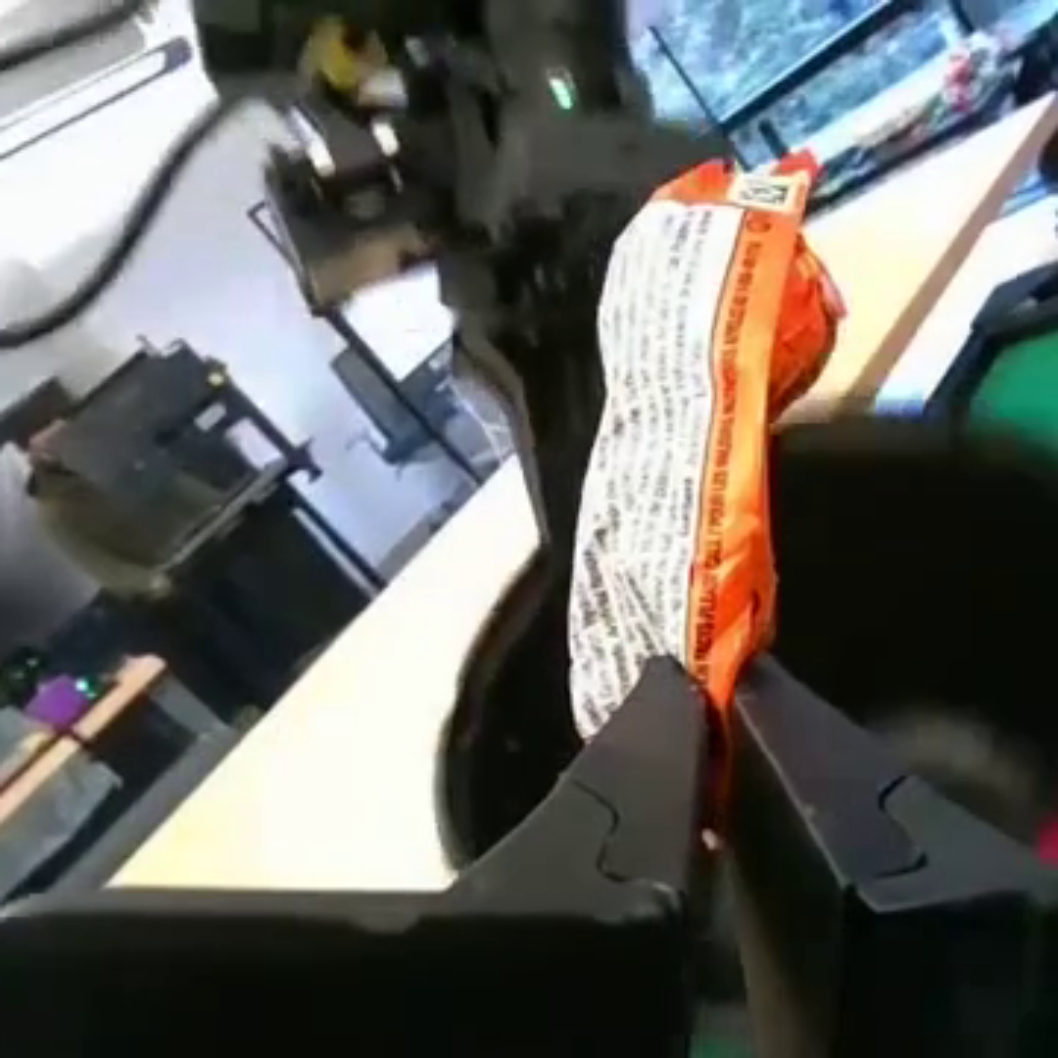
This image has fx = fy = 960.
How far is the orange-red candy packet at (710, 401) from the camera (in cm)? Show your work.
Real size: about 5.9 cm
Edges: (684, 666), (734, 168)
Apparent size = sqrt((734 - 684)^2 + (666 - 168)^2) = 501 px
Depth = focal length * real size / apparent size = 960 * 5.9 / 501 = 11.3 cm
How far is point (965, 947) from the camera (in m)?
0.045
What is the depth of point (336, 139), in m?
0.261
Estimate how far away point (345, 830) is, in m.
0.839
